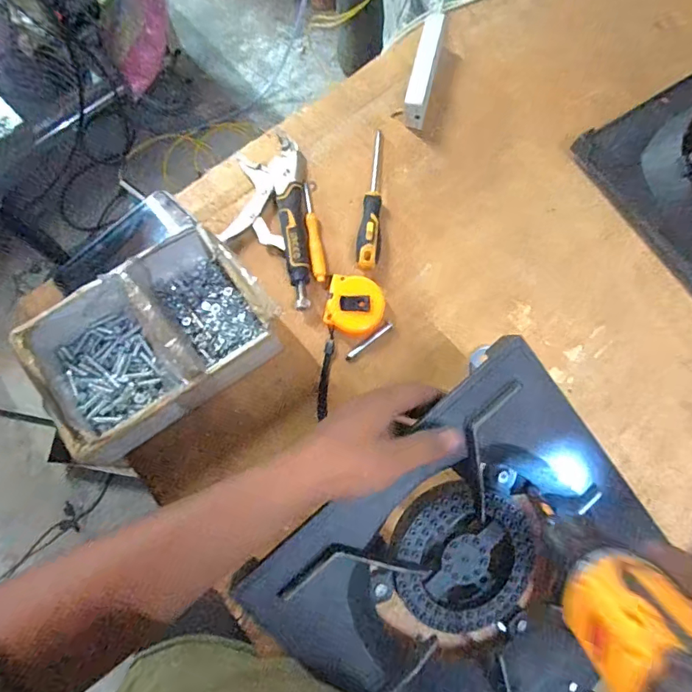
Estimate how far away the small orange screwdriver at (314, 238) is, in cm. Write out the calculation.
Edges: (306, 182), (322, 283)
Real size parallel to the image plane ≈ 12.3 cm
Size in the image = √((322 − 306)² + (283 − 182)²) = 102 px
Focal length ≈ 470 px
Distance from the camera = focal length × real size ÷ size in the image = 470 × 12.3 ÷ 102 = 56.7 cm
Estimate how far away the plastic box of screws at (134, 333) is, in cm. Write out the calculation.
Edges: (46, 407), (252, 276)
Real size parallel to the image plane ≈ 25.5 cm
Size in the image = √((252 − 46)² + (407 − 276)²) = 244 px
Distance from the camera = focal length × real size ÷ size in the image = 470 × 25.5 ÷ 244 = 49.1 cm
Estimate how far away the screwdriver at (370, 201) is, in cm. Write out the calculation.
Edges: (377, 130), (371, 271)
Real size parallel to the image plane ≈ 16.9 cm
Size in the image = √((377 − 371)² + (271 − 130)²) = 141 px
Distance from the camera = focal length × real size ÷ size in the image = 470 × 16.9 ÷ 141 = 56.3 cm
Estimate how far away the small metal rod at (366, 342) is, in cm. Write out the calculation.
Edges: (346, 360), (392, 323)
Real size parallel to the image plane ≈ 6.7 cm
Size in the image = √((392 − 346)² + (360 − 323)²) = 59 px
Distance from the camera = focal length × real size ÷ size in the image = 470 × 6.7 ÷ 59 = 53.4 cm
